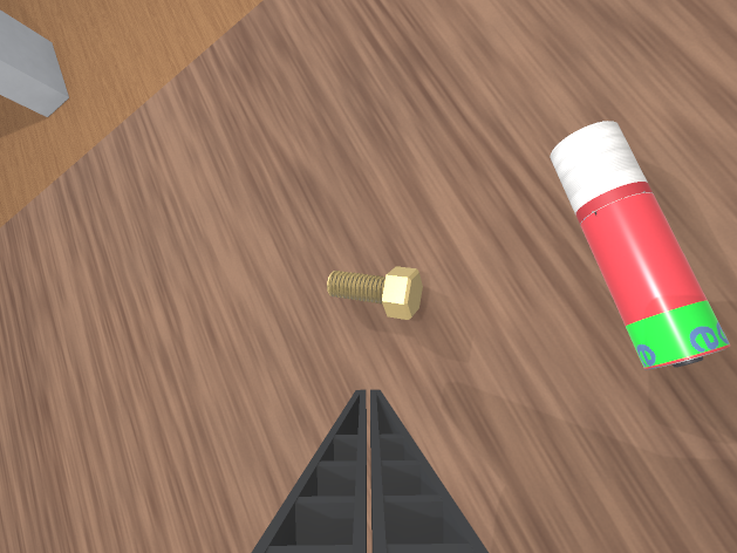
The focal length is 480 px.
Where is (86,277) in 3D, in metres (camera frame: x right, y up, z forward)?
(-0.141, 0.000, 0.240)

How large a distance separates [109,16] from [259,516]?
176.4cm

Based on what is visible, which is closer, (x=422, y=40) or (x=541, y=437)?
(x=541, y=437)

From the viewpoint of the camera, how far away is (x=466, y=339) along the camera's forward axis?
162 mm

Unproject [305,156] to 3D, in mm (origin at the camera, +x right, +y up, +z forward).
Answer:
(-27, 51, 201)

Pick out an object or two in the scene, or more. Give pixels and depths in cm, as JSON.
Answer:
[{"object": "battery", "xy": [636, 248], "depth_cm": 12.8}, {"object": "bolt", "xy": [388, 291], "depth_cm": 15.9}]

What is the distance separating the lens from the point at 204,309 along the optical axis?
8.17 inches

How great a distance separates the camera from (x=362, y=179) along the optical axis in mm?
189

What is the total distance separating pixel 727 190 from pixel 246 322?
6.79 inches

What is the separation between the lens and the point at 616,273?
0.434 ft

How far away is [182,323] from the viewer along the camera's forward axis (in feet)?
0.692

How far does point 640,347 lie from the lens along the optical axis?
0.130 meters

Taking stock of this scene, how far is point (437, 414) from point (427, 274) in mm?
48

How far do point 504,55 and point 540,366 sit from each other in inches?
4.42

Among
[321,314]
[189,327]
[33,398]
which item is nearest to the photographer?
[321,314]

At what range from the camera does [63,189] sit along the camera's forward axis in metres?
0.259

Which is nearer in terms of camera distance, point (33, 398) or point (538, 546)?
point (538, 546)

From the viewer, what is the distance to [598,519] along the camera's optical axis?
13.9 cm
